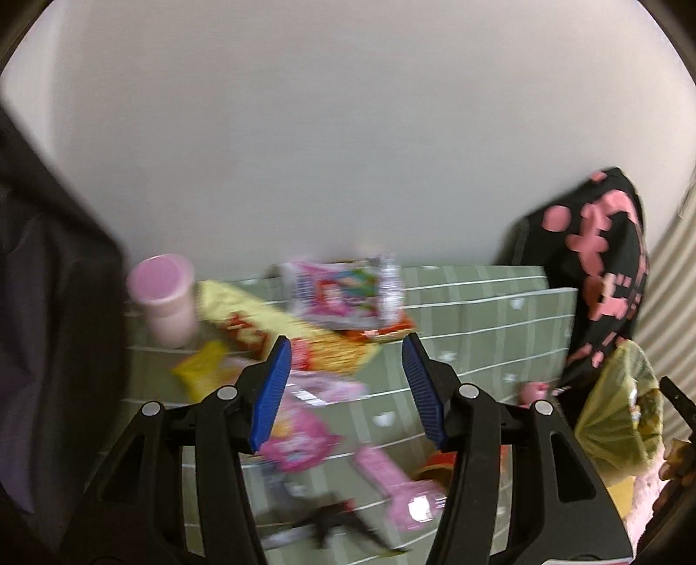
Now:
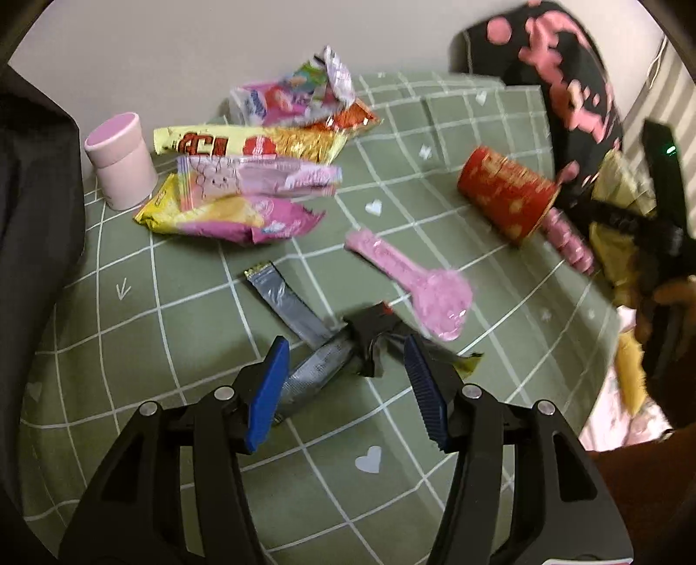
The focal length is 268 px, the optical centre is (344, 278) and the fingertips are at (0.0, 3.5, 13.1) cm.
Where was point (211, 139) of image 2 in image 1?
[256, 331]
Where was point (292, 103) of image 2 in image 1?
[340, 302]
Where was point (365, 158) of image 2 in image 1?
[391, 363]
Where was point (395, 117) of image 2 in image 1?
[433, 318]
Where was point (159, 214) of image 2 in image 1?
[196, 381]
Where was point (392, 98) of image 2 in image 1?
[434, 299]
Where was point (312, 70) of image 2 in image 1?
[365, 275]
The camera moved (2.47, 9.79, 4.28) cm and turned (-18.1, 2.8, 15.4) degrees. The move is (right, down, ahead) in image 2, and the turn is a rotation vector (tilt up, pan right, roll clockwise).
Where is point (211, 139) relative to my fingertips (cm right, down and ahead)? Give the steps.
Match in image 1: (256, 331)
Lens distortion: too large to triangulate
Estimated depth ≈ 15.9 cm
Right of the camera ≈ -9.8 cm
Down from the camera ≈ -10.2 cm
From the fingertips = (right, down, depth) - fingertips = (-9.8, -10.2, 15.9) - (0.0, 3.5, 13.1) = (-9.8, -13.7, 2.8) cm
Between the fingers? no
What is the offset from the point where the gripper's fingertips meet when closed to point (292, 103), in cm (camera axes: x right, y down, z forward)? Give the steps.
Match in image 1: (340, 302)
Lens distortion: too large to triangulate
Estimated depth ≈ 18.7 cm
Right of the camera ≈ -4.4 cm
Down from the camera ≈ -14.7 cm
From the fingertips = (right, down, depth) - fingertips = (-4.4, -14.7, 18.7) - (0.0, 3.5, 13.1) = (-4.4, -18.2, 5.6) cm
Between the fingers? no
